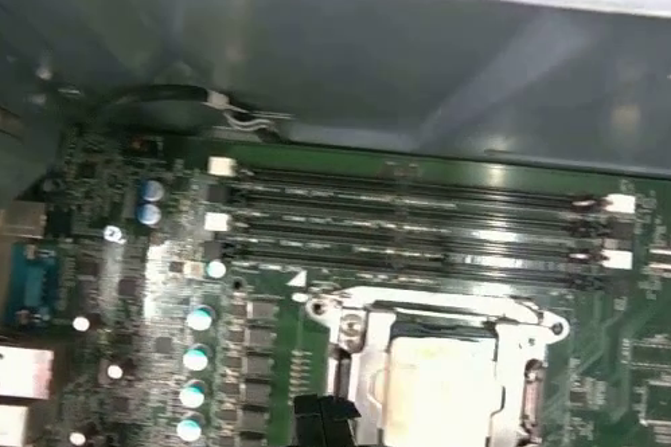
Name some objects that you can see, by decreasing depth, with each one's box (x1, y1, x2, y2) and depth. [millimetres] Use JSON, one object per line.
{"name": "black memory slot", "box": [249, 168, 602, 212], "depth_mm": 209}
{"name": "black memory slot", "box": [223, 232, 446, 260], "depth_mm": 208}
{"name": "black memory slot", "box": [241, 220, 600, 263], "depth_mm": 208}
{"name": "black memory slot", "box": [230, 192, 604, 238], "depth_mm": 207}
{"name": "black memory slot", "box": [231, 246, 602, 289], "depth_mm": 206}
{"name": "blue capacitor", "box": [140, 180, 165, 203], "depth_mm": 201}
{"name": "blue capacitor", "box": [136, 204, 161, 227], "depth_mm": 201}
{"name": "blue capacitor", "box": [186, 306, 214, 332], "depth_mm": 199}
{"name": "blue capacitor", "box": [183, 346, 210, 372], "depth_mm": 198}
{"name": "blue capacitor", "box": [179, 383, 206, 409], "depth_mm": 198}
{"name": "blue capacitor", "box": [176, 417, 202, 443], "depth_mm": 197}
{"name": "black cable", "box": [95, 85, 284, 142], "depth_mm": 149}

